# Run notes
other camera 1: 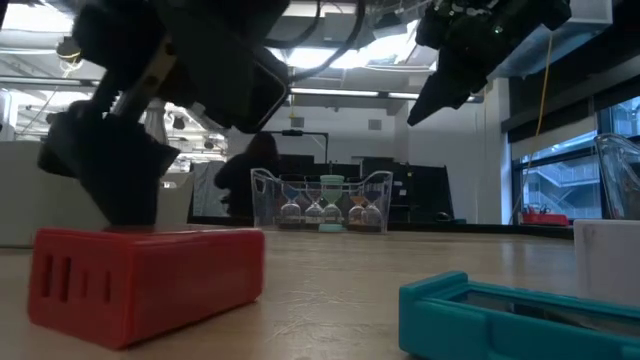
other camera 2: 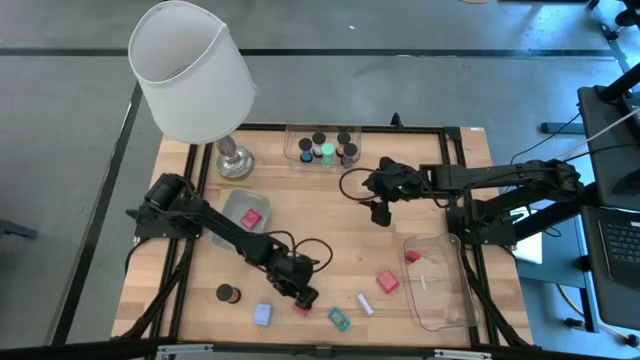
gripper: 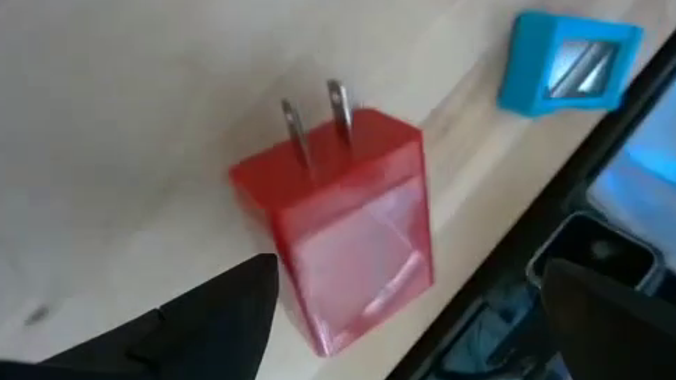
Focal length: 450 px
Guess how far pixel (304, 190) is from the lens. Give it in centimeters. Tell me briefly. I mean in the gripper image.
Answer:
10.5 centimetres from the camera.
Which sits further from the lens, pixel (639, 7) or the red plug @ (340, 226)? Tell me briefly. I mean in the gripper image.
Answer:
Pixel (639, 7).
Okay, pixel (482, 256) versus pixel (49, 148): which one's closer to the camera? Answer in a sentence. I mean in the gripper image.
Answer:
Pixel (49, 148) is nearer the lens.
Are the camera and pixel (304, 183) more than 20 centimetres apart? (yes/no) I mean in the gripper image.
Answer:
No
